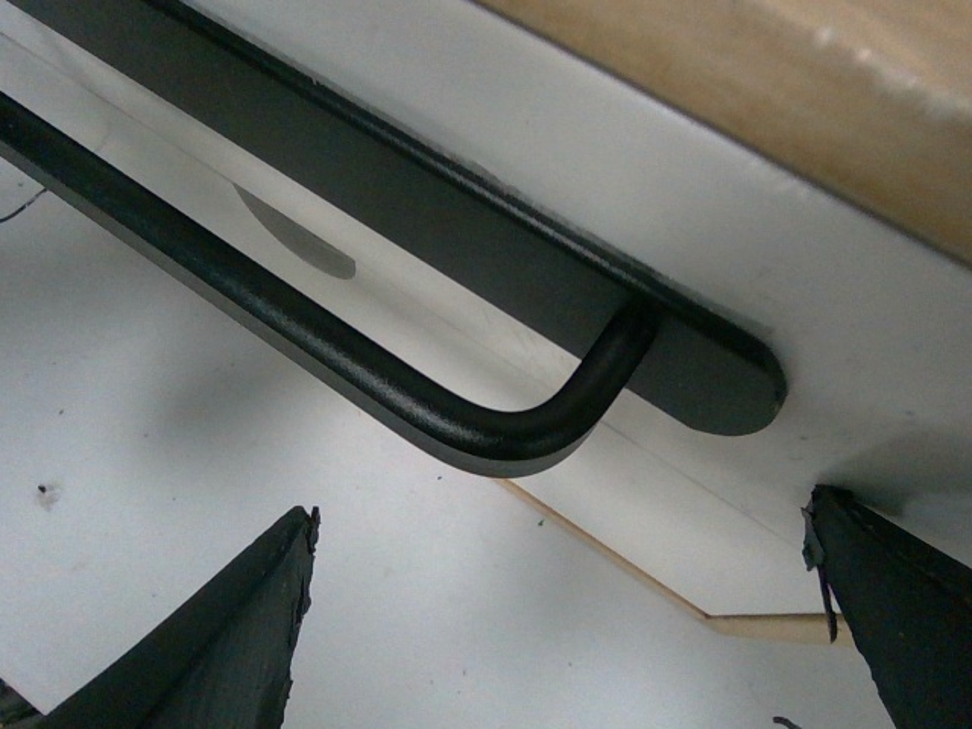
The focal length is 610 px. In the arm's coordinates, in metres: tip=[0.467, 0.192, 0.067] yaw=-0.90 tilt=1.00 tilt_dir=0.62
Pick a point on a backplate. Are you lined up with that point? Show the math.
Backplate: at (729, 381)
Going straight down, the gripper lands at: (534, 507)
Error right in the picture ≈ 0.022 m
Error up in the picture ≈ 0.010 m
Picture right, in the arm's axes = (cos(yaw), sin(yaw)) = (cos(-0.90), sin(-0.90)) = (0.622, -0.783)
Picture up, in the arm's axes = (-sin(yaw), cos(yaw)) = (0.783, 0.622)
Move = error right × picture right + error up × picture up = 0.022 × (0.622, -0.783) + 0.010 × (0.783, 0.622) = (0.022, -0.011) m
Goal = tip + move = (0.467, 0.192) + (0.022, -0.011) = (0.489, 0.181) m
Distance to move = √(0.022² + (-0.011)²) = 0.025 m
Lined up (within 0.02 m)? 0.025 ≥ 0.02, so no
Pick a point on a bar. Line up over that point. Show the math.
Bar: at (593, 381)
Going straight down, the gripper lands at: (534, 507)
Error right in the picture ≈ 0.003 m
Error up in the picture ≈ 0.009 m
Picture right, in the arm's axes = (cos(yaw), sin(yaw)) = (cos(-0.90), sin(-0.90)) = (0.622, -0.783)
Picture up, in the arm's axes = (-sin(yaw), cos(yaw)) = (0.783, 0.622)
Move = error right × picture right + error up × picture up = 0.003 × (0.622, -0.783) + 0.009 × (0.783, 0.622) = (0.009, 0.003) m
Goal = tip + move = (0.467, 0.192) + (0.009, 0.003) = (0.476, 0.195) m
Distance to move = √(0.009² + 0.003²) = 0.009 m
Lined up before moving (within 0.02 m)? 0.009 < 0.02, so yes
